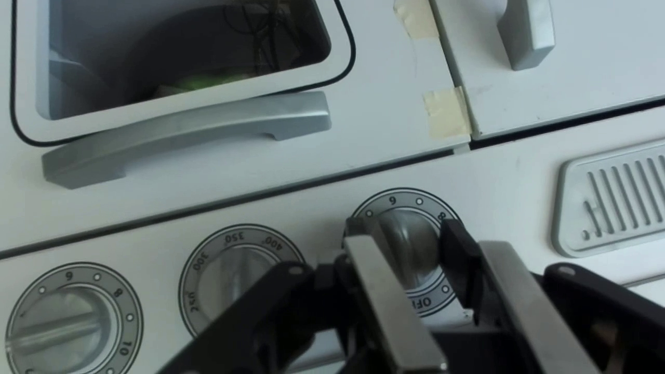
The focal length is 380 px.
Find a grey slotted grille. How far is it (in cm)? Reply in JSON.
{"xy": [619, 198], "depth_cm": 17.4}
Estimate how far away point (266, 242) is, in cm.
17.1
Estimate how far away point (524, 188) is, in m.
0.177
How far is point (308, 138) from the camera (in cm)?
17.7
